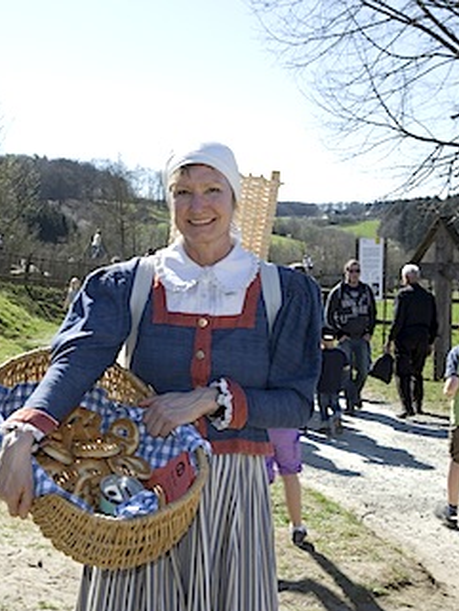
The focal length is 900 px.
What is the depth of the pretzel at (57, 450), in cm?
238.1
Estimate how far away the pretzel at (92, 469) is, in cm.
244.7
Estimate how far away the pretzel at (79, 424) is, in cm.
251.2
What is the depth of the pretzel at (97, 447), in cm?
247.7
